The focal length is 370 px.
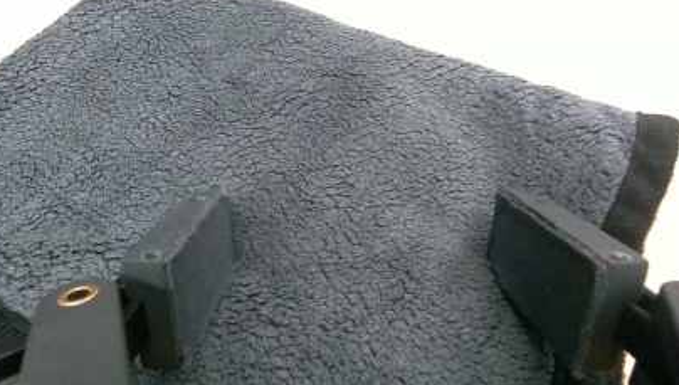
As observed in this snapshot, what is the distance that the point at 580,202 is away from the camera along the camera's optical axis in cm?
9.8

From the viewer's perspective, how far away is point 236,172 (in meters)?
0.103

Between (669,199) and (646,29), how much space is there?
0.101 meters

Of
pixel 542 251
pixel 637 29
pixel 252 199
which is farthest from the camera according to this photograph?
pixel 637 29

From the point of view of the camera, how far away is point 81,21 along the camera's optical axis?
13.4 centimetres

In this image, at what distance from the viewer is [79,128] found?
11.1cm

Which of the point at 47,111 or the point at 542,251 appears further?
the point at 47,111

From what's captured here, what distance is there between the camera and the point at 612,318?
0.211ft

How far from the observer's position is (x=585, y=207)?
0.098 m

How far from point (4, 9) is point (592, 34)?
0.283 meters

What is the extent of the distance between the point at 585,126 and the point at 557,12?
115 mm

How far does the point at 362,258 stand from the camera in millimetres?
94

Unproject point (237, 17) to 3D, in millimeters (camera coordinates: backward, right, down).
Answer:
(-138, -39, -67)

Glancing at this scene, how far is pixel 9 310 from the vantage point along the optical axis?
0.085 meters

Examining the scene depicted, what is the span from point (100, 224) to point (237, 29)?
0.084 metres

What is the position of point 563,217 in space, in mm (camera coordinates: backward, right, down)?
(-76, 46, 5)

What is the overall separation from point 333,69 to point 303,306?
7.8 cm

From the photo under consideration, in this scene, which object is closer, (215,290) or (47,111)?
(215,290)

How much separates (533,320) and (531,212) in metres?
0.023

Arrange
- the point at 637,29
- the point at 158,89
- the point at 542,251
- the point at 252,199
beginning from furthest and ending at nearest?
the point at 637,29 → the point at 158,89 → the point at 252,199 → the point at 542,251

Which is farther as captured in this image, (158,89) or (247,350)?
(158,89)

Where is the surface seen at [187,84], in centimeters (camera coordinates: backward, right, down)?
(-12.3, -5.2, -3.7)

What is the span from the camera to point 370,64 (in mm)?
125
